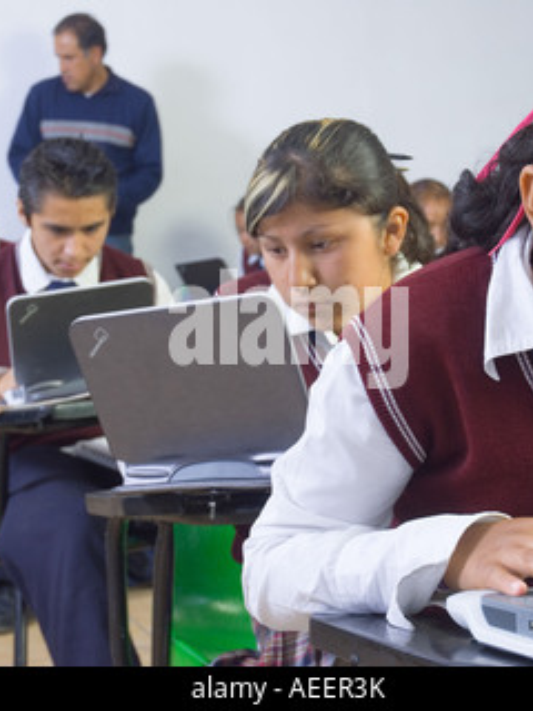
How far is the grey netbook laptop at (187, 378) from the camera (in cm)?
166.0
